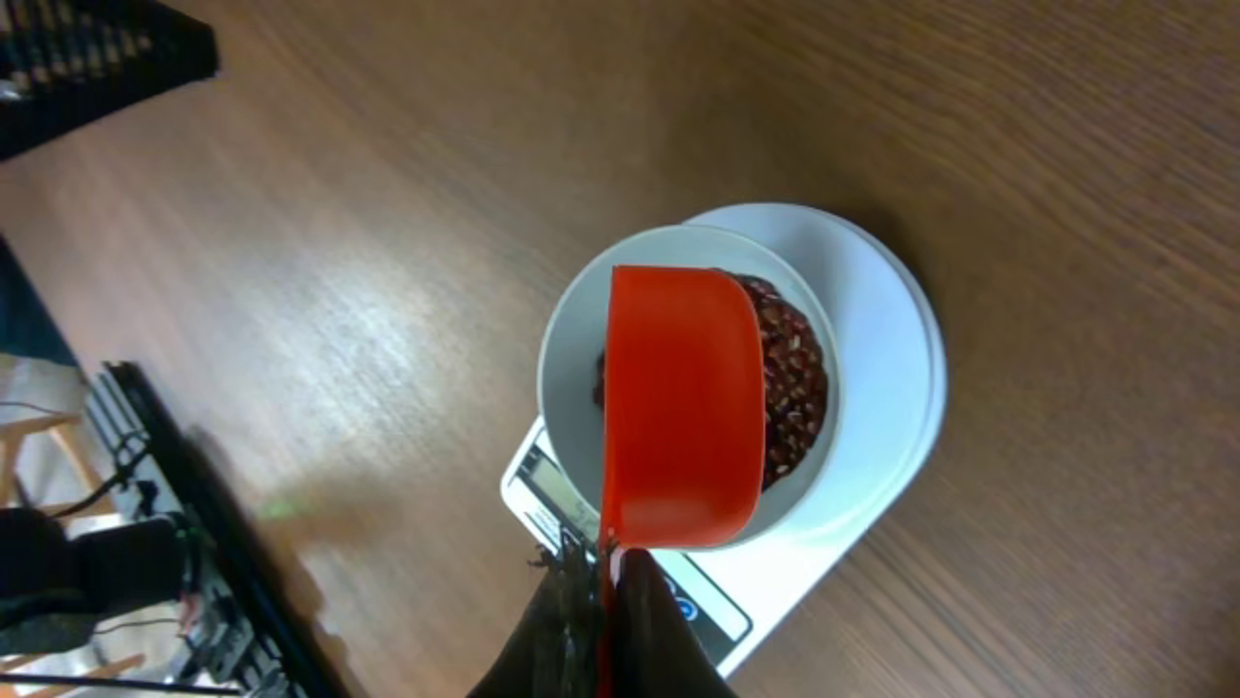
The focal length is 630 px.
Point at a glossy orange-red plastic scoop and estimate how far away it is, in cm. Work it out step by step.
Location: (682, 398)
Edges: (681, 546), (688, 271)
Span in pixels = √((688 - 681)² + (546 - 271)²) = 275 px
Real span ≈ 5.0 cm
Depth = focal length · real span / span in pixels = 630 · 5.0 / 275 = 11.5 cm
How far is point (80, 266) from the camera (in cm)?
61.8
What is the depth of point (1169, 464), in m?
0.23
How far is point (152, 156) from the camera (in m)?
0.56
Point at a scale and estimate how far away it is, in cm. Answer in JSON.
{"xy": [739, 584], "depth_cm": 28.3}
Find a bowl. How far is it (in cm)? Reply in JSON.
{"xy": [679, 245], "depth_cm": 24.1}
